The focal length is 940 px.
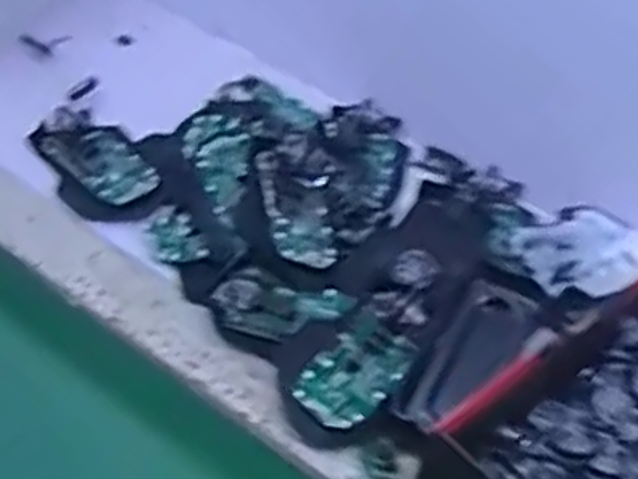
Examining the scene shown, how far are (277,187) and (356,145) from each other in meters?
0.12

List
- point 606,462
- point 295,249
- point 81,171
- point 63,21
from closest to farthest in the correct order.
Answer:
1. point 606,462
2. point 295,249
3. point 81,171
4. point 63,21

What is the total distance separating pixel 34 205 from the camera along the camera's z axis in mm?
635

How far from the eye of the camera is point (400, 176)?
710 millimetres

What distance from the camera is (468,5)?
3.433 feet

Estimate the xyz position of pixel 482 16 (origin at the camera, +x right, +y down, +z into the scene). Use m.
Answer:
(0.174, -0.237, 1.055)

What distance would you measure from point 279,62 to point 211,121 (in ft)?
1.10

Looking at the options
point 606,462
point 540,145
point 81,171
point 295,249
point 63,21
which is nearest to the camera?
point 606,462

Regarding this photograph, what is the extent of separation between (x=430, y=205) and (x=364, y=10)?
435 millimetres

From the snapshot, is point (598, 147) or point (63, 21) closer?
point (63, 21)

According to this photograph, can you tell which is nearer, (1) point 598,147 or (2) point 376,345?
(2) point 376,345

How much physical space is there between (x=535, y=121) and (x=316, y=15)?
0.29m

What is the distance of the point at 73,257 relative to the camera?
617mm

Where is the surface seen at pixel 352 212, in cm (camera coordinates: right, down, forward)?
(2.2, -1.8, 65.0)

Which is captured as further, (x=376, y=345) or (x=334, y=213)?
(x=334, y=213)

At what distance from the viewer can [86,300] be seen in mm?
580

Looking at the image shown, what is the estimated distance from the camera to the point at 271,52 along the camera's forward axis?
1.01m

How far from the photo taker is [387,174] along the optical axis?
705 millimetres

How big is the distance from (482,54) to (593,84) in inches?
5.50

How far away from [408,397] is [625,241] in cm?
22.6

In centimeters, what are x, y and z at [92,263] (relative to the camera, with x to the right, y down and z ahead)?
(-15.2, 1.6, 62.1)

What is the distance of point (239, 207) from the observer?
623 millimetres

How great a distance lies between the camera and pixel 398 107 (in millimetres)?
1061
